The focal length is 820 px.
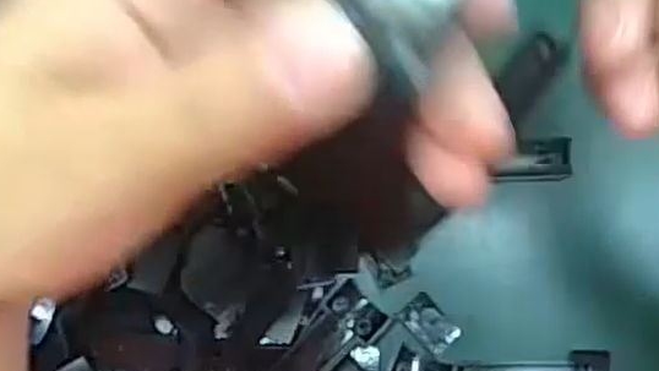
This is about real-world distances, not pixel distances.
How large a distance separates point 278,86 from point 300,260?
0.636 feet

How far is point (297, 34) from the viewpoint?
13.9cm

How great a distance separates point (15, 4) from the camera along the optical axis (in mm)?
150

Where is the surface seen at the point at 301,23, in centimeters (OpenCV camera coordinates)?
(-0.4, -2.7, 13.9)

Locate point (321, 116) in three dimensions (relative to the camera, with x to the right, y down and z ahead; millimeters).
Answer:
(-1, -12, 145)

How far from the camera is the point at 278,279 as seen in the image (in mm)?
328

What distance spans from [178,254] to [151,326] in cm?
3.0

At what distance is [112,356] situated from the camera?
1.078 feet

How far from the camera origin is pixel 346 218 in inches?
13.07

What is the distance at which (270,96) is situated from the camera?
143mm

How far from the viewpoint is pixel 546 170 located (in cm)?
32.7

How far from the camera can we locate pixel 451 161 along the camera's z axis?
155 millimetres

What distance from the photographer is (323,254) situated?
0.331 meters

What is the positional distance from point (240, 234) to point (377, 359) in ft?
0.242

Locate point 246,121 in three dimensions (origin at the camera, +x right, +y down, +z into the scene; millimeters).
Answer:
(-14, -11, 144)
